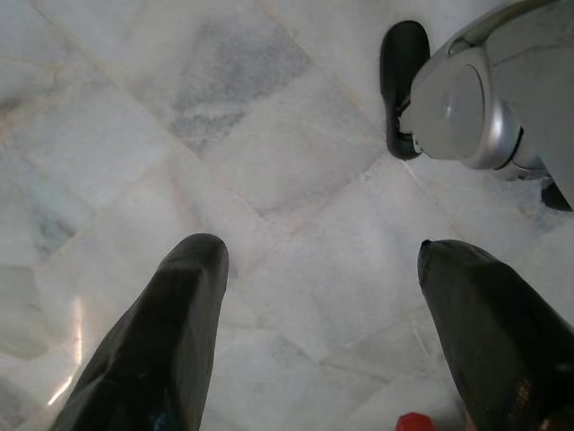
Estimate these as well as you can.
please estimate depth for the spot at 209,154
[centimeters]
63.2

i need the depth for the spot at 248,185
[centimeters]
64.2

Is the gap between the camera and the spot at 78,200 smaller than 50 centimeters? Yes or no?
No.

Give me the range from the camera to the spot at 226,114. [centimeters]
60.5

